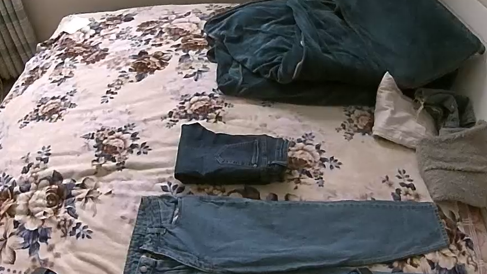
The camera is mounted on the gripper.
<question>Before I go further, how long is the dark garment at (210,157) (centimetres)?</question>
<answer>It's 32.1 cm long.</answer>
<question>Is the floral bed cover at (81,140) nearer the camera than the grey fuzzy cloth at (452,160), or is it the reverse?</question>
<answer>The grey fuzzy cloth is in front.</answer>
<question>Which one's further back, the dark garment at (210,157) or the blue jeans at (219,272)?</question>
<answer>The dark garment is the more distant one.</answer>
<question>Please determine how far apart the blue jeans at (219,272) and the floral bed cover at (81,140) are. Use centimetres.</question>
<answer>I'd say 67.5 cm.</answer>
